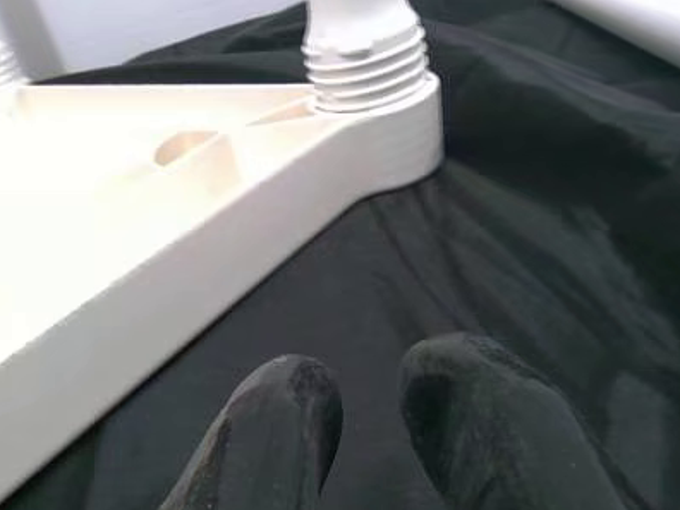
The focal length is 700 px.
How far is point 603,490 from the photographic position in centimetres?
6.2

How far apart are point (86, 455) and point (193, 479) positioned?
13.0cm

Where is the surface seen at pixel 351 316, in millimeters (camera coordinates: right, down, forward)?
(3, 19, 214)

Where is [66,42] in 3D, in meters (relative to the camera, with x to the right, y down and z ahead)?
(-0.208, -0.161, 0.526)

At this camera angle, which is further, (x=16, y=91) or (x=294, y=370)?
(x=16, y=91)

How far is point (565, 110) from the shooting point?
0.25 metres

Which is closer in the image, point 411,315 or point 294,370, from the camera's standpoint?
point 294,370

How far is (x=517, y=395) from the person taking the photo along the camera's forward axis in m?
0.07

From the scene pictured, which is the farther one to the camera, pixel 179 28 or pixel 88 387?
pixel 179 28

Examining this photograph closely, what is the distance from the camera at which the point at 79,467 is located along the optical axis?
17.9cm

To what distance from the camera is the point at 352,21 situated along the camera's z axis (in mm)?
258

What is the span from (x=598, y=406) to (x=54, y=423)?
138 millimetres

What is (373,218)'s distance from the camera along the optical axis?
264 mm

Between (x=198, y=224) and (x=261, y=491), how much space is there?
0.15 m

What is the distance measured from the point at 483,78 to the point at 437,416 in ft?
0.76

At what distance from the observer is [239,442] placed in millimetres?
70

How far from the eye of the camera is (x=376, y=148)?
0.873 ft

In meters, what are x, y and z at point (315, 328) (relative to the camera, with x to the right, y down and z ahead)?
(-0.008, 0.023, 0.213)

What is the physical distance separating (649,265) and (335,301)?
0.09 m

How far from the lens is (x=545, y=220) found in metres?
0.23

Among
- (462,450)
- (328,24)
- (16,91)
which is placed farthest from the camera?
(16,91)

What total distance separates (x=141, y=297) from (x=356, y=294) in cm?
6.8

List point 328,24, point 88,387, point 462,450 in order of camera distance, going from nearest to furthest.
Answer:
point 462,450 → point 88,387 → point 328,24
